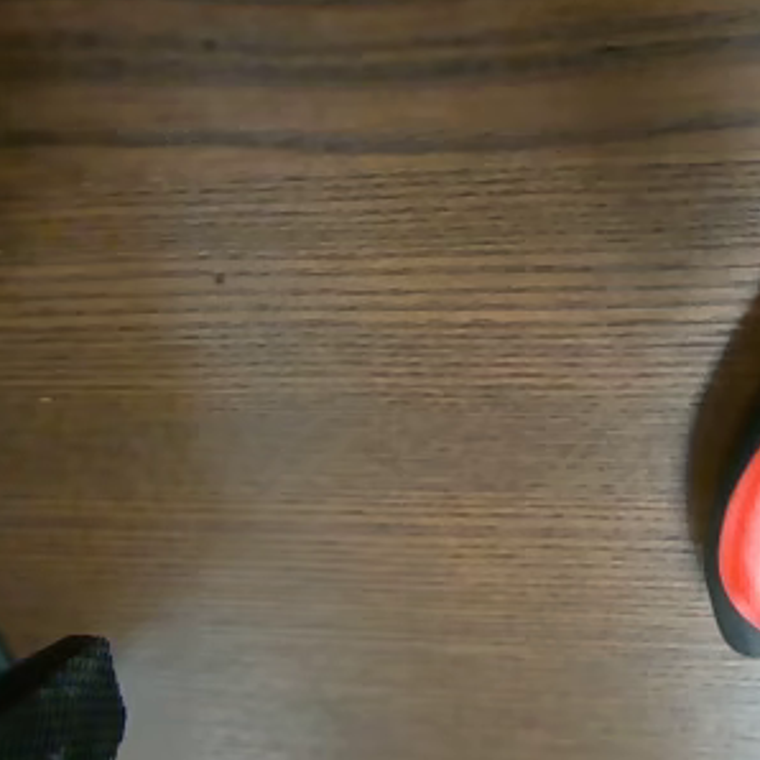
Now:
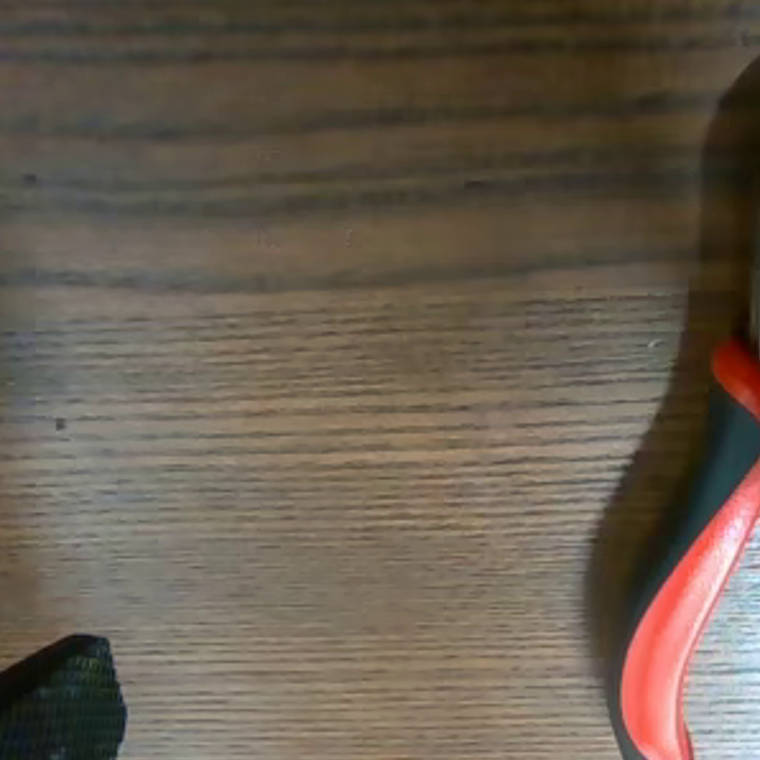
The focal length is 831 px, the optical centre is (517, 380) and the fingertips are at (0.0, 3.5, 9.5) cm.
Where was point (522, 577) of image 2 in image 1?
[629, 438]
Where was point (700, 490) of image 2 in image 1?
out of view
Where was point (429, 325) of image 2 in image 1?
[559, 187]
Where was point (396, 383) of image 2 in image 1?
[525, 244]
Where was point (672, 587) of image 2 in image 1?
out of view
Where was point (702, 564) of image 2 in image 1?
out of view
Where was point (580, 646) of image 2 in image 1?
[679, 510]
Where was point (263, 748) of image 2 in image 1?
[380, 599]
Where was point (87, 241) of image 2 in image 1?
[255, 103]
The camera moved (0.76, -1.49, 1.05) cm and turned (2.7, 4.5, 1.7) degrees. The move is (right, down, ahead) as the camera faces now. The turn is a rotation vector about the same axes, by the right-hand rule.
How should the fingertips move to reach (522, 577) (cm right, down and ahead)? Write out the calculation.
In image 1: (629, 438)
Lens distortion: small
With the camera's turn undone = (629, 438) rotated by (-2.7, -4.5, -1.7) degrees = (566, 475)
Shift in y = 475 - 577 = -102 px
Pixels from centre = 475 - 380 = 95 px
Depth = (focal length · move down - pixels from centre · move ahead) / shift = (831 · (-1.49) - 95 · 1.05) / (-102) = (-1238.19 - 99.75) / (-102) = -1337.94 / (-102) = 13.1 cm
Right of the camera = (x - centre x) · depth / focal length = (522 - 517) · 13.1 / 831 = 0.1 cm
Down from the camera = (y - centre y) · depth / focal length = (577 - 380) · 13.1 / 831 = 3.1 cm
Offset = (right, down, depth) - fingertips = (0.1, 3.1, 13.1) - (0.0, 3.5, 9.5) = (0.1, -0.4, 3.6) cm
Between the fingers? no
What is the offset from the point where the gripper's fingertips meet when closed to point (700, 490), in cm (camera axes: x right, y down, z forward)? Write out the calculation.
In image 1: out of view, so can't triangulate
Depth ≈ 11.3 cm
Right of the camera = (x - centre x) · depth / focal length = (700 - 517) · 11.3 / 831 = 2.5 cm
Down from the camera = (y - centre y) · depth / focal length = (490 - 380) · 11.3 / 831 = 1.5 cm
Offset = (right, down, depth) - fingertips = (2.5, 1.5, 11.3) - (0.0, 3.5, 9.5) = (2.5, -2.0, 1.8) cm
Between the fingers? no
